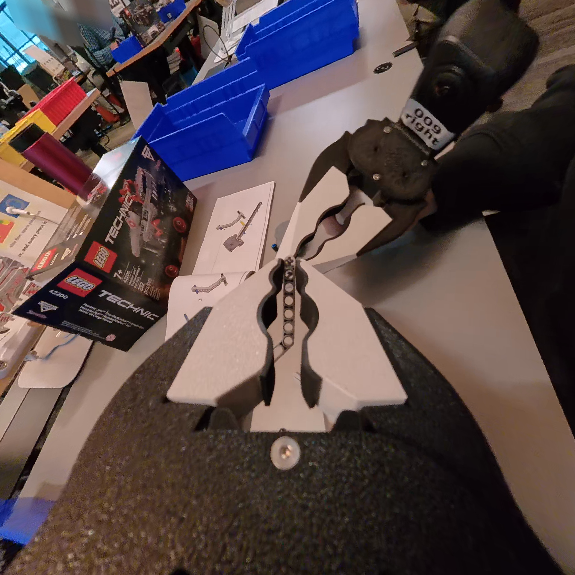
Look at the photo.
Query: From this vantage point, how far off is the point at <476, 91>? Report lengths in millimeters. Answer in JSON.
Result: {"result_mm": 126}
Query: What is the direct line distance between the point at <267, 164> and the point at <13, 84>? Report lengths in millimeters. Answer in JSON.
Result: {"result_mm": 5035}
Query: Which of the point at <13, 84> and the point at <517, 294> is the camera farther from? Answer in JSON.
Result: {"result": "point at <13, 84>"}
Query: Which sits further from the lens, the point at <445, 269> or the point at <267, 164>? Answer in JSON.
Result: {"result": "point at <267, 164>"}
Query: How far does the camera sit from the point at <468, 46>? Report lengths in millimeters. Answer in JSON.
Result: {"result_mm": 114}
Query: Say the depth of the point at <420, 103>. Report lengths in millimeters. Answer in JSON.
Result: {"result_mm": 161}
